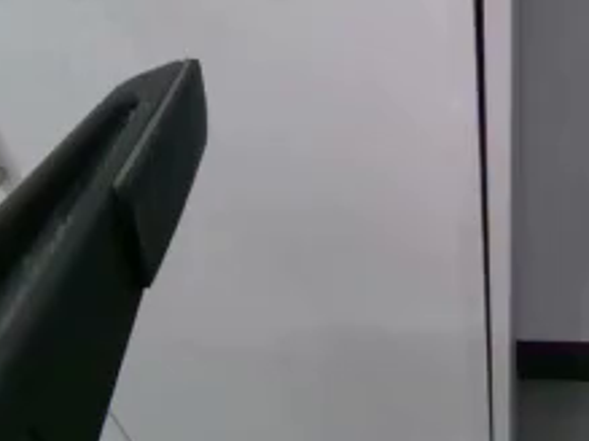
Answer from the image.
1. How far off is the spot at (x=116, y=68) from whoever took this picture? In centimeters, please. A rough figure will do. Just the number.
41
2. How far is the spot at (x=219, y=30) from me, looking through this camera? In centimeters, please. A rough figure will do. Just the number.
38
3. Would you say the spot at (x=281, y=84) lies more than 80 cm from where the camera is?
no
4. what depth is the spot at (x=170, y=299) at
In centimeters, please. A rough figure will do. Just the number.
55
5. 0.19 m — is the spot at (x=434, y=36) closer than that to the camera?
no
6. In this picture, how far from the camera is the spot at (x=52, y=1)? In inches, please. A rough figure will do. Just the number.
15
